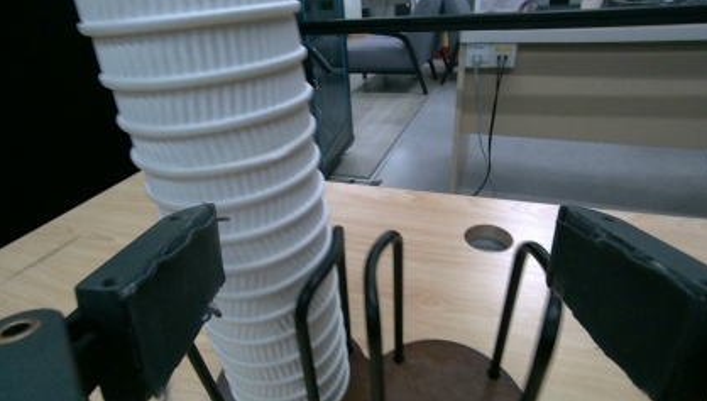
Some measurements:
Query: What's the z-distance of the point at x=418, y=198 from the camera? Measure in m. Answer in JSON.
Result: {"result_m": 0.47}
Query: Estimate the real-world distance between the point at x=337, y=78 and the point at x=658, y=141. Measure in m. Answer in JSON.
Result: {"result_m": 1.41}
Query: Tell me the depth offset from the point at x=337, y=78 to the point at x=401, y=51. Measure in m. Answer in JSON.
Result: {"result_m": 1.13}
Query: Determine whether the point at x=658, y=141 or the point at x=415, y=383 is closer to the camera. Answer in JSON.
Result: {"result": "point at x=415, y=383"}
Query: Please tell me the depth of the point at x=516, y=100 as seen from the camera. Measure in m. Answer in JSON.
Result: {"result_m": 1.38}
